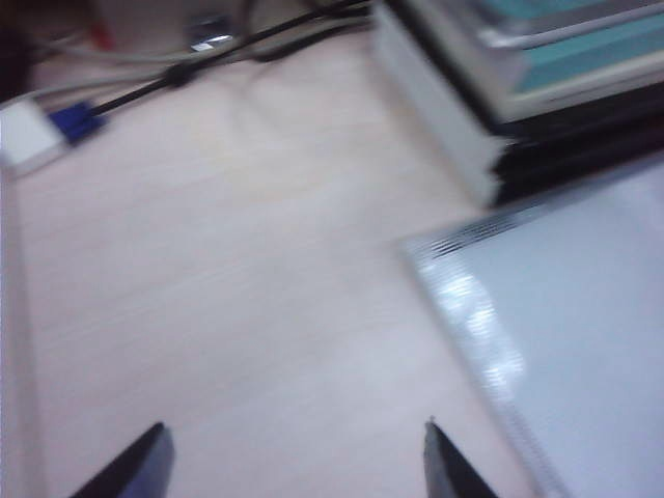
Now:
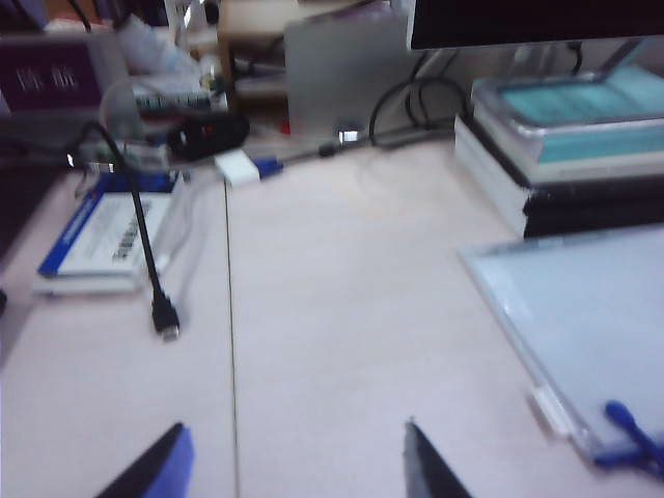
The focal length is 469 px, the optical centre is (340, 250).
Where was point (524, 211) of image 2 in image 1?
[495, 171]
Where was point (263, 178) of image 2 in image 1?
[73, 145]
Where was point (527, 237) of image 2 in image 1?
[497, 206]
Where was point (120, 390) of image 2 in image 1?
out of view
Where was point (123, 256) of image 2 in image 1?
out of view
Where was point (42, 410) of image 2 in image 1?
out of view
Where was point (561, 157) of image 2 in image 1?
[549, 78]
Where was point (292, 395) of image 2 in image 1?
out of view
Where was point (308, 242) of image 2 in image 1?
[167, 273]
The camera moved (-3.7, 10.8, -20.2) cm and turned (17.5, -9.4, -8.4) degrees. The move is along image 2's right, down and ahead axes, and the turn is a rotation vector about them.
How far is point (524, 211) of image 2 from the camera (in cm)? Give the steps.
Same point in image 1: (495, 171)
Lens distortion: small
With the camera's turn undone = (495, 171) rotated by (-17.5, 9.4, 8.4) degrees = (587, 346)
Shift in y = 346 − 211 = 135 px
Pixels from centre = 346 − 250 = 96 px
Depth = (focal length × move down − pixels from centre × move ahead) ÷ shift = (469 × 10.8 − 96 × (-20.2)) ÷ 135 = (5065.2 − (-1939.2)) ÷ 135 = 7004.4 ÷ 135 = 51.9 cm
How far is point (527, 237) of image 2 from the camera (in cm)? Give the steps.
Same point in image 1: (497, 206)
Lens distortion: small
With the camera's turn undone = (497, 206) rotated by (-17.5, 9.4, 8.4) degrees = (589, 385)
Shift in y = 385 − 237 = 148 px
Pixels from centre = 385 − 250 = 135 px
Depth = (focal length × move down − pixels from centre × move ahead) ÷ shift = (469 × 10.8 − 135 × (-20.2)) ÷ 148 = (5065.2 − (-2727)) ÷ 148 = 7792.2 ÷ 148 = 52.6 cm
